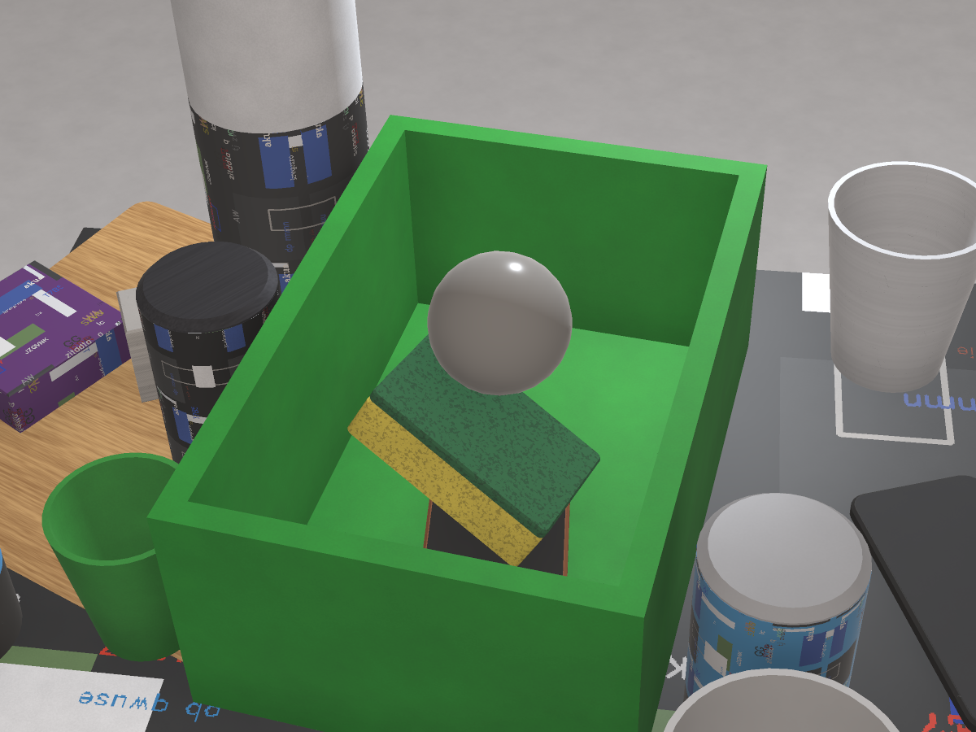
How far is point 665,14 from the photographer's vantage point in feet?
9.157

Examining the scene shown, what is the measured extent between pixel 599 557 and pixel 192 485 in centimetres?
21.4

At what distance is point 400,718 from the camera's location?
2.186 ft

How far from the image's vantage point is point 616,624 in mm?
586

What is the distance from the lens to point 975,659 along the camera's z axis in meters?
0.698

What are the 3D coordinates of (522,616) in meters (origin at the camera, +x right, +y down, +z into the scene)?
(0.013, 0.095, 0.598)

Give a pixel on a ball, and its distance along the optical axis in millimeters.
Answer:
[499,323], 697 millimeters

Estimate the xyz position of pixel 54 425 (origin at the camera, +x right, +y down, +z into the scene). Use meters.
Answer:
(-0.230, 0.032, 0.841)

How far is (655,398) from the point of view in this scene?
83.9cm

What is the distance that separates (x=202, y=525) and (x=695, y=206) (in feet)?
1.053

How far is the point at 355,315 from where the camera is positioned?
0.797 metres

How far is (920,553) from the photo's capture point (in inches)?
29.33

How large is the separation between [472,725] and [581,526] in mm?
146

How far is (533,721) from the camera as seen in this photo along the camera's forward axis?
0.641m

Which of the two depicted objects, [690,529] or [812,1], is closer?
[690,529]

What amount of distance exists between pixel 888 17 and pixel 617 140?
614 mm

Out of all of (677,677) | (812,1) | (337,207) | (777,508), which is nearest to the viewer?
(777,508)

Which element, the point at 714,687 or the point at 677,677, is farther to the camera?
the point at 677,677
